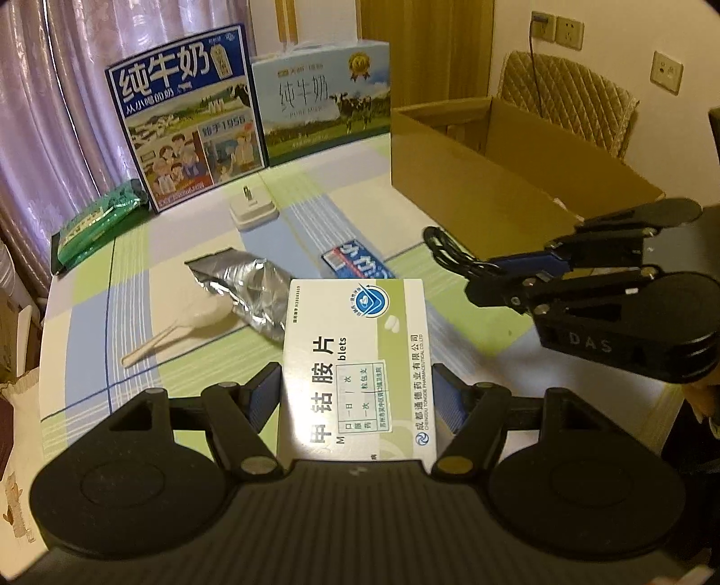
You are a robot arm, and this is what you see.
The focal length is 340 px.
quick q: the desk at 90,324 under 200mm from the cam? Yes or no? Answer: no
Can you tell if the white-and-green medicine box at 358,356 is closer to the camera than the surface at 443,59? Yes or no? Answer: yes
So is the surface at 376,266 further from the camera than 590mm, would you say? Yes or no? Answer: no
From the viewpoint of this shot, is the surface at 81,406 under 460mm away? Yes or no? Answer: yes
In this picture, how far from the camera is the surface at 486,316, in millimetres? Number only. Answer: 338
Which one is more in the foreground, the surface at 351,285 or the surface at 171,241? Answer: surface at 351,285
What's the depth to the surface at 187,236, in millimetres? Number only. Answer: 458
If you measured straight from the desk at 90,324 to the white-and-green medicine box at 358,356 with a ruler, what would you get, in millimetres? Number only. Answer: 409
